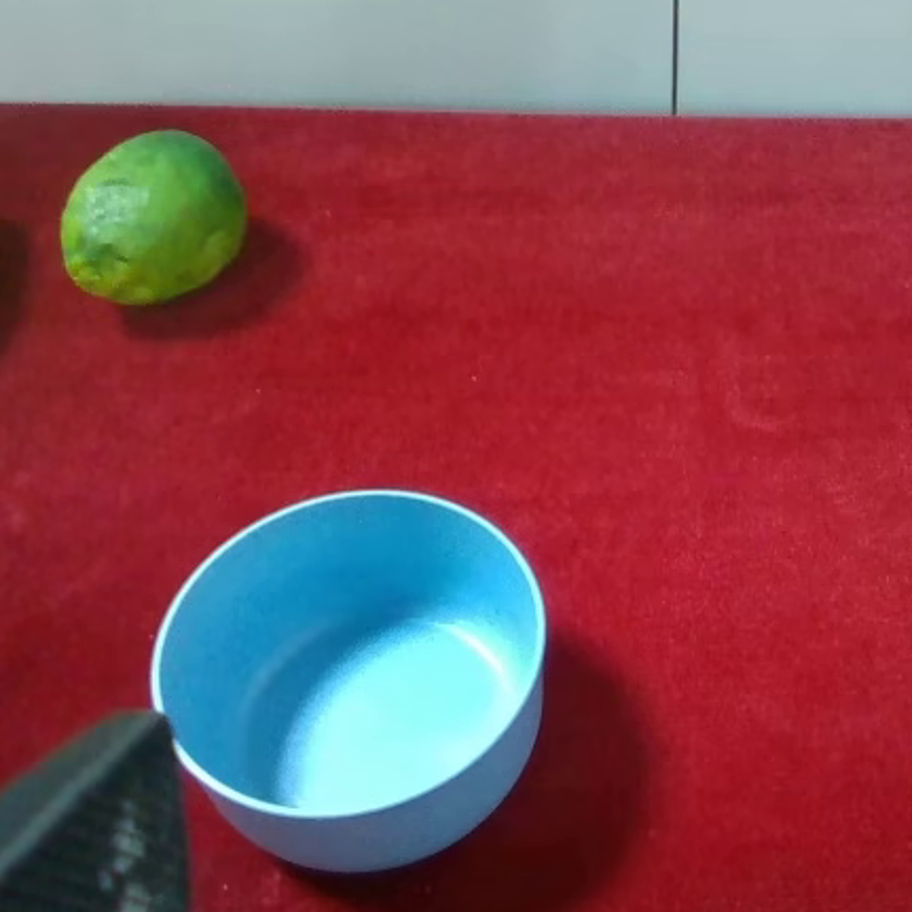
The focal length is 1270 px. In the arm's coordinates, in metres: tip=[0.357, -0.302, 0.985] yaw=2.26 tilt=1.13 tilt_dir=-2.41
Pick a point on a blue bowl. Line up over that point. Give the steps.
Blue bowl: pixel (348, 659)
Where the gripper would land: below the image
Gap right in the image ~ -0.122 m
Gap up in the image ~ 0.186 m
Image right, in the arm's axes = (cos(yaw), sin(yaw)) = (cos(2.26), sin(2.26)) = (-0.636, 0.772)
Image up, in the arm's axes = (-sin(yaw), cos(yaw)) = (-0.772, -0.636)
Move = gap right * image right + gap up * image up = -0.122 * (-0.636, 0.772) + 0.186 * (-0.772, -0.636) = (-0.066, -0.212) m
Target = tip + move = (0.357, -0.302) + (-0.066, -0.212) = (0.291, -0.514) m
Distance to move = sqrt((-0.066)**2 + (-0.212)**2) = 0.222 m
Lined up to begin with (within 0.02 m)? 0.222 >= 0.02, so no
